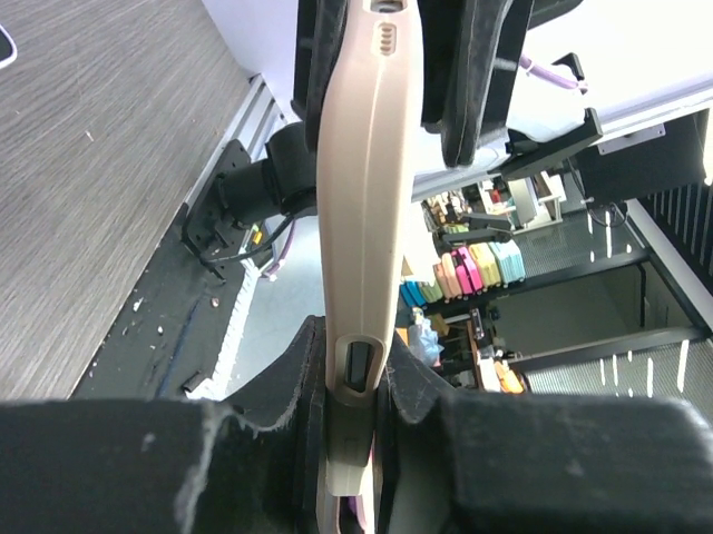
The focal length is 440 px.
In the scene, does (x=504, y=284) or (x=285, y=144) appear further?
(x=504, y=284)

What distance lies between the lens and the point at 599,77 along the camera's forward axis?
2.276 feet

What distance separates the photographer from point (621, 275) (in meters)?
4.584

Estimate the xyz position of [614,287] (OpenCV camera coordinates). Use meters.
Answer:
(2.754, 0.195, 4.654)

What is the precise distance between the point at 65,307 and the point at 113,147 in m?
0.148

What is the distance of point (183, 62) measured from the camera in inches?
19.47

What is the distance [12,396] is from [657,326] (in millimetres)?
5053

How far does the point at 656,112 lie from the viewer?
0.713 meters

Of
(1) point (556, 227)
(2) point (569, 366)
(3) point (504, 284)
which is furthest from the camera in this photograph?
(1) point (556, 227)

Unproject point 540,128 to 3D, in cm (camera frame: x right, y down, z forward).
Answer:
(18.3, -14.1, 43.4)

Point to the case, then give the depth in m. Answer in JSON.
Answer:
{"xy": [369, 166], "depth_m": 0.055}

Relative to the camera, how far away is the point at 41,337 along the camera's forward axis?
26.1 cm

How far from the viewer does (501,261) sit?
14.090 ft

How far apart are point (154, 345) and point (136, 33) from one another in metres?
0.311

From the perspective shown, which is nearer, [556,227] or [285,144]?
[285,144]

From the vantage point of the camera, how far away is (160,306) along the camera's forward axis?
14.20 inches

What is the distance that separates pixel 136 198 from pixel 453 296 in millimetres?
4252

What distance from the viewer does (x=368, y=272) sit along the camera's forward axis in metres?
0.067
